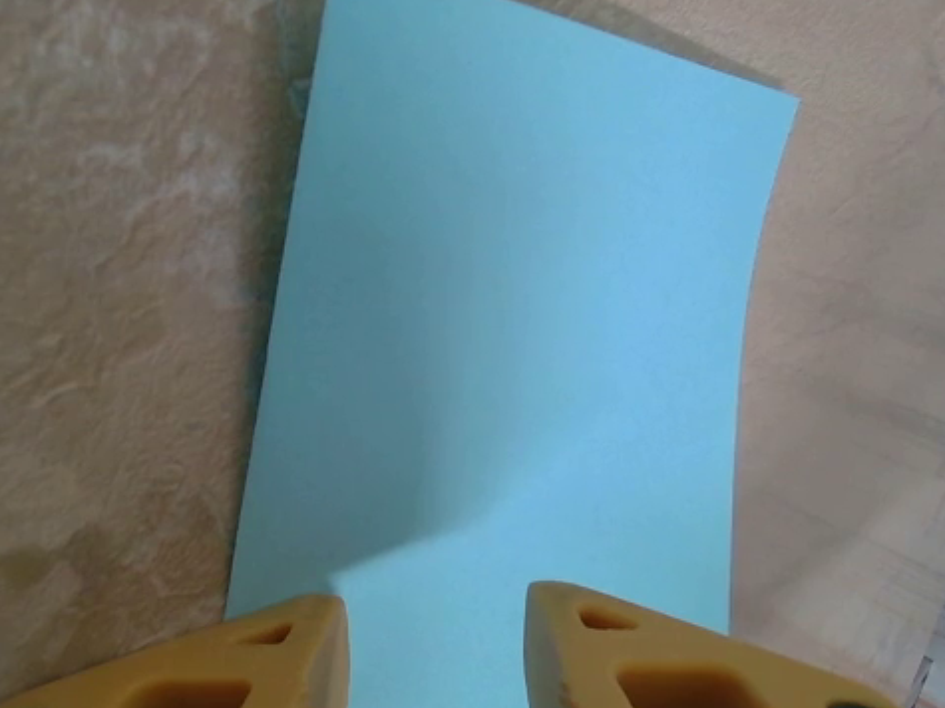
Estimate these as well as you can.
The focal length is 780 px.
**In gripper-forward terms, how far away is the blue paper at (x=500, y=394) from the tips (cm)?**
around 1.8 centimeters

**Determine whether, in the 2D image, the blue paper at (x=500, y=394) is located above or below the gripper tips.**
above

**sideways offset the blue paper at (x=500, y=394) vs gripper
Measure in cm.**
right: 1.0 centimeters

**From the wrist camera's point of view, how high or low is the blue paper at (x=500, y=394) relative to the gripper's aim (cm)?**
up: 2.1 centimeters

